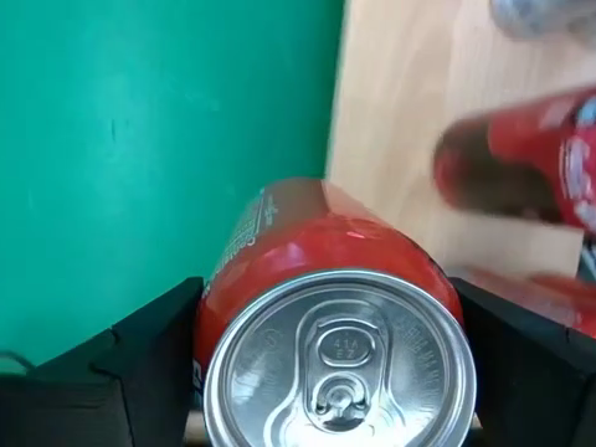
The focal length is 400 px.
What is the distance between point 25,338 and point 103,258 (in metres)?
0.071

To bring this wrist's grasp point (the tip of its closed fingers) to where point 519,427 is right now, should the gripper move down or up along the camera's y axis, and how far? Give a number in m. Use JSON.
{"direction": "down", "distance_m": 0.018}

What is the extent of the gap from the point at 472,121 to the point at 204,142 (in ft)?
0.554

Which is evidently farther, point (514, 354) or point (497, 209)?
point (497, 209)

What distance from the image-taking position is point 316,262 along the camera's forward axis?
0.068 metres

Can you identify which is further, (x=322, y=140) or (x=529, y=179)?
(x=322, y=140)

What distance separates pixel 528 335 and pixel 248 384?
5.1 cm

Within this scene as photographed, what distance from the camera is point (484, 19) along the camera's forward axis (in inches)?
10.08

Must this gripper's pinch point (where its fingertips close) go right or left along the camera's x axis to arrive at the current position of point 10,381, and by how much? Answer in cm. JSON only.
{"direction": "left", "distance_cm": 3.7}

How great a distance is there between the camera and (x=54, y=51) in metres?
0.244

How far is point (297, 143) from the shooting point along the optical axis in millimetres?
284

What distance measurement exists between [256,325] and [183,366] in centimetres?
2.8

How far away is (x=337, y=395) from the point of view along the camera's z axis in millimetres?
72

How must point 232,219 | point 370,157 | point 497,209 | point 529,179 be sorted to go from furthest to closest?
point 232,219
point 370,157
point 497,209
point 529,179

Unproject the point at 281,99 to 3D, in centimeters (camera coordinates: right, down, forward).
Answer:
(-1.2, -8.6, 27.9)

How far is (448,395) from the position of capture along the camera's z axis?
0.240 ft

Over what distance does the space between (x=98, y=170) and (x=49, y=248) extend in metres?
0.059

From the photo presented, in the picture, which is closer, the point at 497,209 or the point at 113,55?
the point at 497,209

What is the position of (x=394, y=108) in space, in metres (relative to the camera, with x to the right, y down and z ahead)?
(0.059, -0.070, 0.248)

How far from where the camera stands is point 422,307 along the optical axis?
0.069m

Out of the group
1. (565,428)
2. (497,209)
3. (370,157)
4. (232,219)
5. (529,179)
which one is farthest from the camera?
(232,219)

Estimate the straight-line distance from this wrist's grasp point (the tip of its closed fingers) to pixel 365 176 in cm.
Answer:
15.0

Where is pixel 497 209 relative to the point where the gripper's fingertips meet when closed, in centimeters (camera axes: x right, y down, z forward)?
(9.6, -2.7, 10.1)

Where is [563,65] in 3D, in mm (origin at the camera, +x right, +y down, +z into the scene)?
(176, -105, 270)

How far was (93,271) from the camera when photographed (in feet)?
0.849

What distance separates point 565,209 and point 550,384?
0.401 feet

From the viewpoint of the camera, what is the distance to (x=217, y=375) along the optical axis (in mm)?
68
